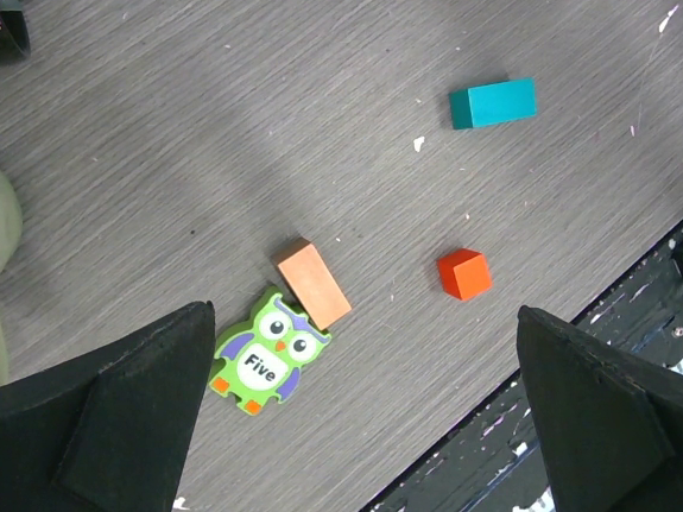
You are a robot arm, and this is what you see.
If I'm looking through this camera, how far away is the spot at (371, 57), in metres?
0.318 metres, roughly.
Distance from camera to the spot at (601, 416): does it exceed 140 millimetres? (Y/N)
N
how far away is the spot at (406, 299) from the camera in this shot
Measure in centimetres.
35.5 centimetres or so.
